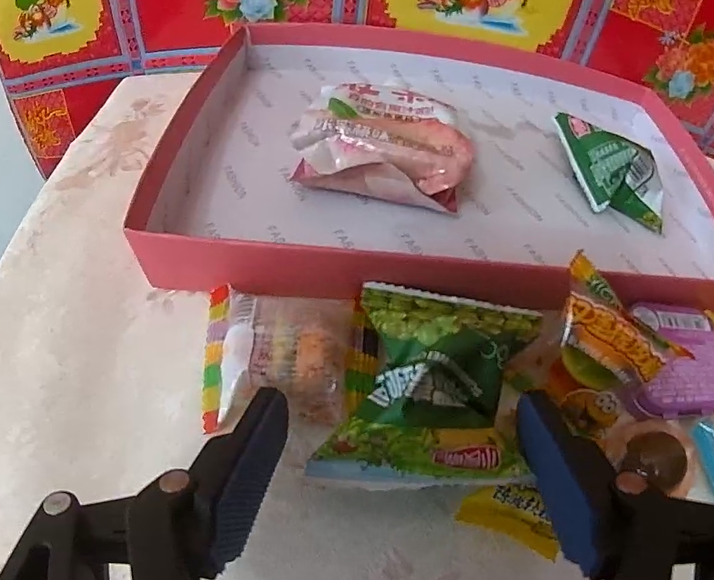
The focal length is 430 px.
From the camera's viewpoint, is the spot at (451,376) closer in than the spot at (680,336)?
yes
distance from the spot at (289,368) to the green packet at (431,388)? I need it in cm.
4.2cm
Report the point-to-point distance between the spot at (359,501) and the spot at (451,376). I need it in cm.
4.8cm
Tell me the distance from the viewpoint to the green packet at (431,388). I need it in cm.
10.0cm
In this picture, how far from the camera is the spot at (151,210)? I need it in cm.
14.6cm
